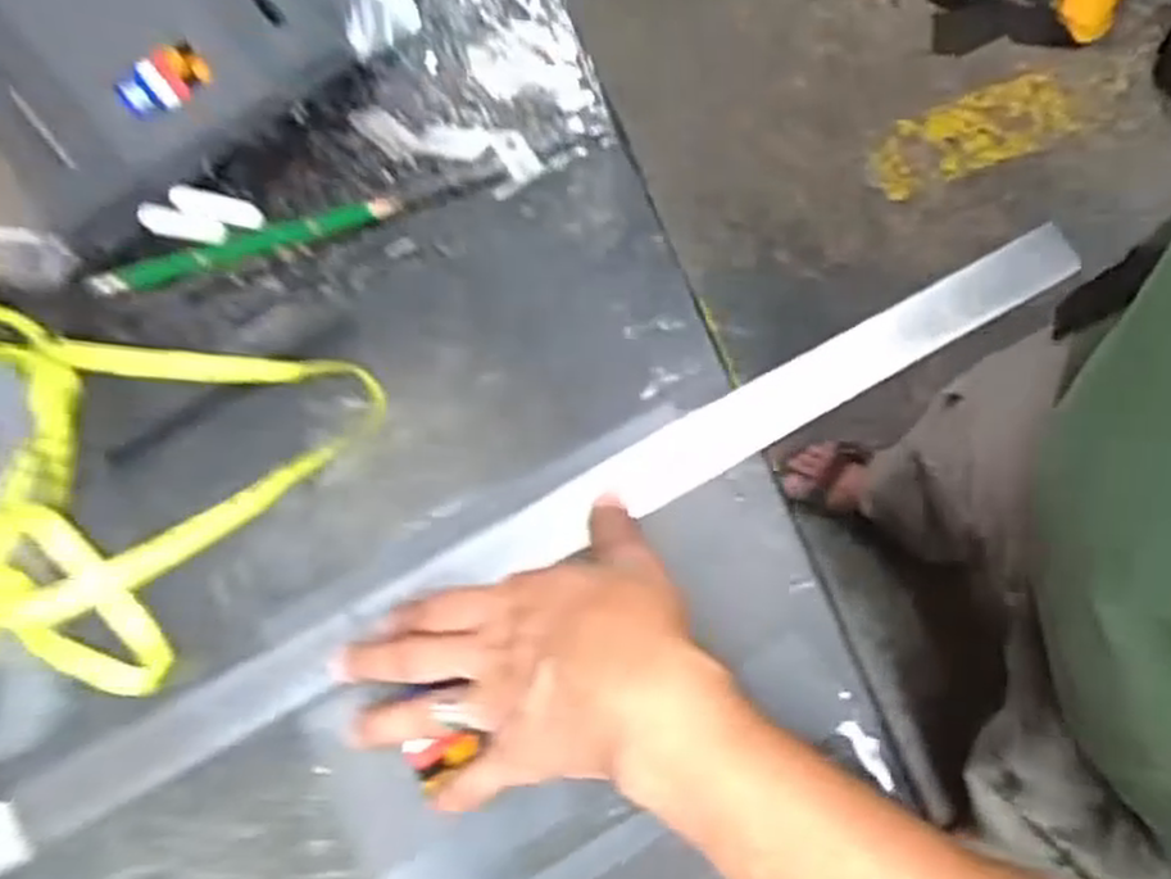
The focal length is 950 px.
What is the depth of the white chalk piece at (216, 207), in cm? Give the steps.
Endpoints: (168, 196), (265, 222)
True span ≈ 5.5 cm
Apparent span = √((265 − 168)² + (222 − 196)²) = 100 px
Depth = focal length × true span ÷ apparent span = 950 × 5.5 ÷ 100 = 52.2 cm
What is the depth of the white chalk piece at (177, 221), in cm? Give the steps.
Endpoints: (137, 215), (225, 235)
True span ≈ 5.0 cm
Apparent span = √((225 − 137)² + (235 − 215)²) = 90 px
Depth = focal length × true span ÷ apparent span = 950 × 5.0 ÷ 90 = 52.8 cm
